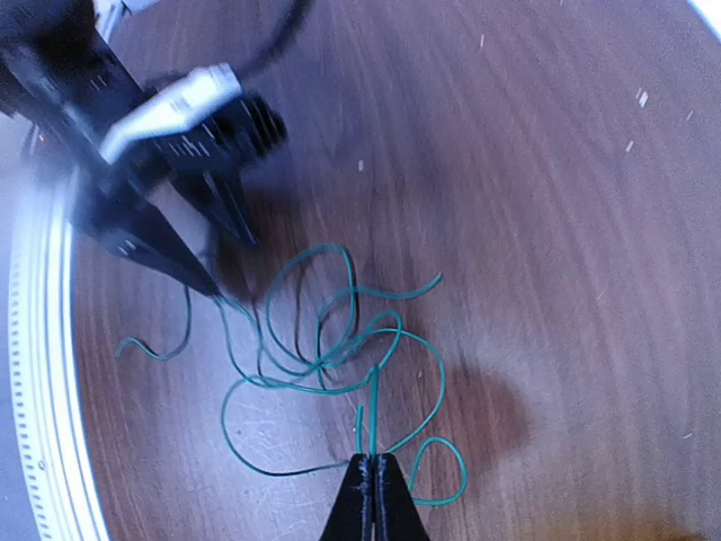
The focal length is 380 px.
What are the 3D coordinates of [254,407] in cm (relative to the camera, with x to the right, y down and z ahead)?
(-7.4, 9.1, 23.3)

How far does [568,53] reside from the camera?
25.4 centimetres

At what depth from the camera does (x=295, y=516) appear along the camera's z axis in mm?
211

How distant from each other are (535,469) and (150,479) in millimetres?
276

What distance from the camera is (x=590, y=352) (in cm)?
20.5

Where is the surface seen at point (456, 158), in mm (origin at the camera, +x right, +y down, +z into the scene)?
(62, -75, 248)

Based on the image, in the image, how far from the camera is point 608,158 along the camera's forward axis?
0.752 ft

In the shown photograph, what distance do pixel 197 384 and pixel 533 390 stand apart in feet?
0.73

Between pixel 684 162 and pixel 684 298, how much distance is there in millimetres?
108

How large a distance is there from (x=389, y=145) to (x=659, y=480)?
30.1 centimetres

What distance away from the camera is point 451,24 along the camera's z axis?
10.95 inches

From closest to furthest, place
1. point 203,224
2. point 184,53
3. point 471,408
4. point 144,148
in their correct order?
1. point 144,148
2. point 471,408
3. point 203,224
4. point 184,53

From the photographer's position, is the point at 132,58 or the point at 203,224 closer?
the point at 203,224

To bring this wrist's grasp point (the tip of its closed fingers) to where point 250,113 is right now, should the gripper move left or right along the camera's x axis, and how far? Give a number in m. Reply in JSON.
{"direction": "left", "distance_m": 0.046}

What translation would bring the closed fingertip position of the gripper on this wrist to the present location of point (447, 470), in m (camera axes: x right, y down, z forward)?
(0.047, 0.067, 0.112)

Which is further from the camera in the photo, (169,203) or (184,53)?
(184,53)

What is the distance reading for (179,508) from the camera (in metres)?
0.22

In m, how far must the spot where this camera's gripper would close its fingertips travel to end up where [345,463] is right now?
0.14

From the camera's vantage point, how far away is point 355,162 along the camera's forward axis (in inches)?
10.24

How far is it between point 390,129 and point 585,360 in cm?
20.4

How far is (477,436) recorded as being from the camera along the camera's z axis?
0.676ft

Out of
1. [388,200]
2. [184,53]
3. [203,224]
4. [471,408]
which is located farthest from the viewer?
[184,53]

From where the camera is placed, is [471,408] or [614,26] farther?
[614,26]

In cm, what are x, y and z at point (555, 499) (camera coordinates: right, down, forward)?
(11.8, 14.4, 18.7)

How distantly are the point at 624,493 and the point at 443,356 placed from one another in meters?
0.16

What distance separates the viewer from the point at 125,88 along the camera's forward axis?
165mm

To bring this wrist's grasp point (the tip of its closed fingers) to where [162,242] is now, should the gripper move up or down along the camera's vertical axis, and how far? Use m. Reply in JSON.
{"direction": "up", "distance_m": 0.068}
